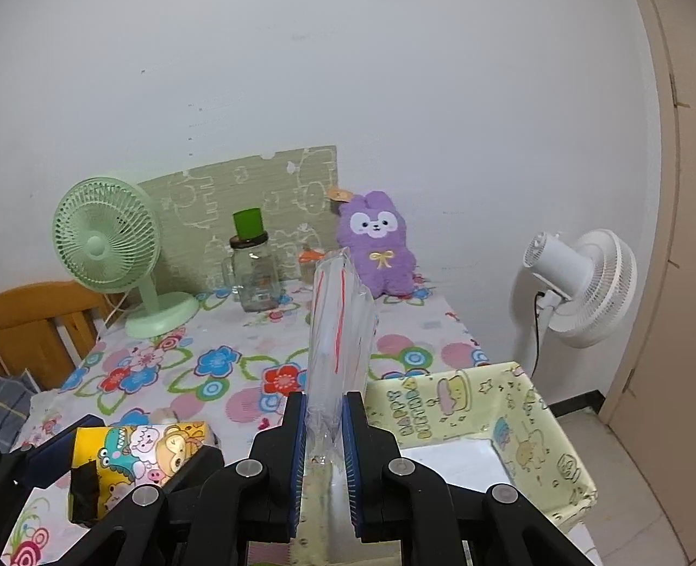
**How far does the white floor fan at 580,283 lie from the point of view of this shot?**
0.611m.

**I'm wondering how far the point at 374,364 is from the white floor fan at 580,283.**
0.521m.

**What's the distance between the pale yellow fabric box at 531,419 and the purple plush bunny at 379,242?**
0.441m.

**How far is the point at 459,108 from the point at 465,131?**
0.054m.

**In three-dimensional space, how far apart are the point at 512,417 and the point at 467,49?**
0.734m.

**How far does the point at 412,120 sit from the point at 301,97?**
0.232m.

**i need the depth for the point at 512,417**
0.255m.

